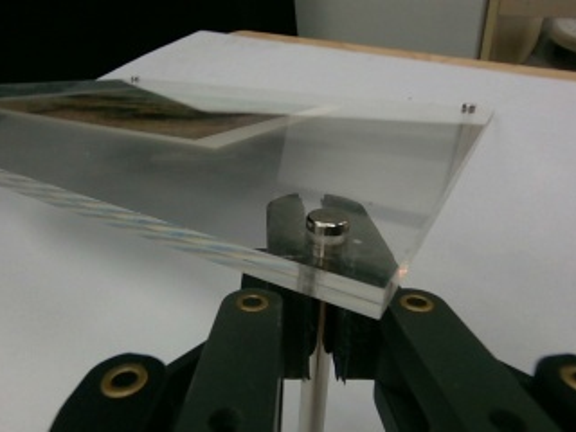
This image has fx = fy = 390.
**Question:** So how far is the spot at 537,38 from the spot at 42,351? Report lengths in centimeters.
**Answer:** 192.6

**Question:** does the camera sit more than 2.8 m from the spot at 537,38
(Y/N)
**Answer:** N.

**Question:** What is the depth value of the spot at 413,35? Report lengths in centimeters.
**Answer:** 123.4

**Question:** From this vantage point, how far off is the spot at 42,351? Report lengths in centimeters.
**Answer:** 17.0

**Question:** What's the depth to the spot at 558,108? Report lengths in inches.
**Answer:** 9.8

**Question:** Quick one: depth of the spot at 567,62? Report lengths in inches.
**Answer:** 57.3

